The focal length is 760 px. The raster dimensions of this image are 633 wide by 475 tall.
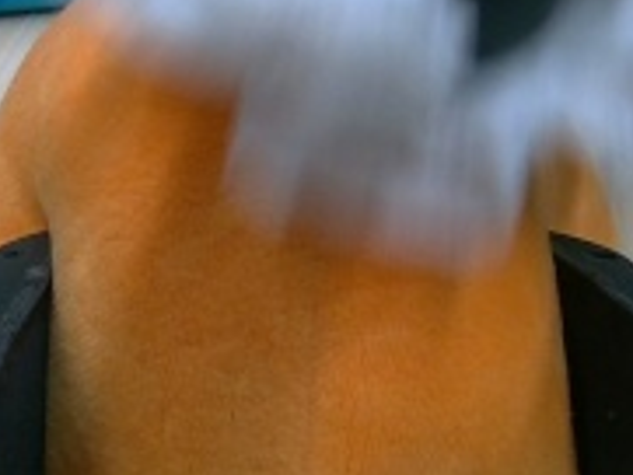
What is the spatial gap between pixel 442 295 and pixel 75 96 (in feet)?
0.138

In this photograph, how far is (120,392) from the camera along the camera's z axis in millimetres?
71

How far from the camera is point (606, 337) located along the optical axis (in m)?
0.081

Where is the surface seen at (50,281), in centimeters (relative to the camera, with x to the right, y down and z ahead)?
(-2.8, 0.5, 7.8)

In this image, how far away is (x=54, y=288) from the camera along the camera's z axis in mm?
77

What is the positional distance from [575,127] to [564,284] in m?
0.022

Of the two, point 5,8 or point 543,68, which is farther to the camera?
point 5,8

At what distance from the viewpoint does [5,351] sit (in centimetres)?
6.6

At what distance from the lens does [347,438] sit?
6.8 cm

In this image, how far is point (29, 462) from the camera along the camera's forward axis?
7.2 cm

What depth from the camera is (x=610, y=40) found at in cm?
7.3

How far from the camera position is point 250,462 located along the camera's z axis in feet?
0.222

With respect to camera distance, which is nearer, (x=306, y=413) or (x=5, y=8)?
(x=306, y=413)

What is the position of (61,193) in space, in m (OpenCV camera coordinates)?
(-0.027, -0.005, 0.077)

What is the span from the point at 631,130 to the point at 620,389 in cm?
2.5

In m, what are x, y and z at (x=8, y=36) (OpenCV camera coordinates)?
(-0.130, -0.085, 0.307)

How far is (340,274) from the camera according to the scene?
69mm

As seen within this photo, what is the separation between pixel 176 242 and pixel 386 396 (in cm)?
2.4

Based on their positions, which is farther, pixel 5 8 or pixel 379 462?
pixel 5 8
